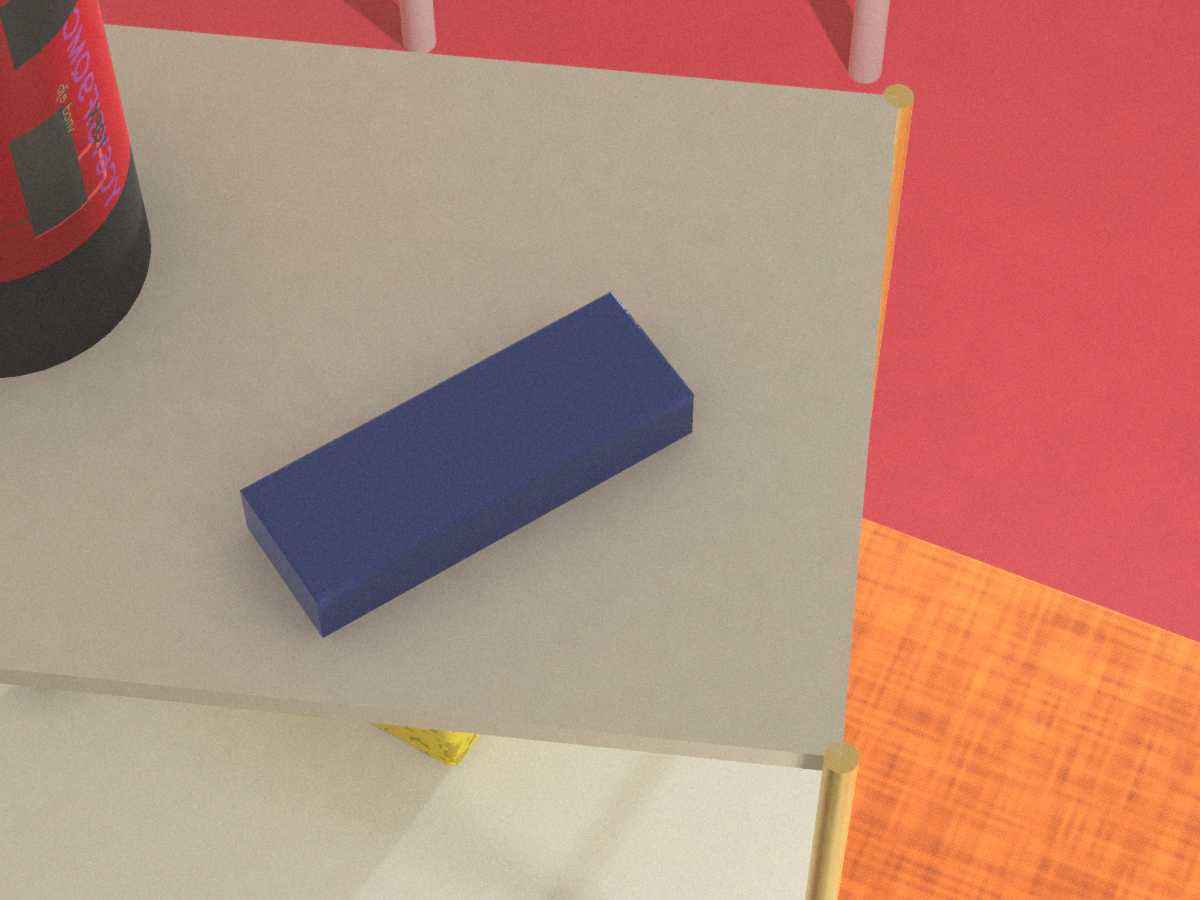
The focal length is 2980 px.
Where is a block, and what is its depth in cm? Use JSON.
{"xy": [467, 462], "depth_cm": 71.5}
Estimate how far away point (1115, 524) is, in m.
2.29
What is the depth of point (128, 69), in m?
0.80
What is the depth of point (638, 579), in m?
0.72
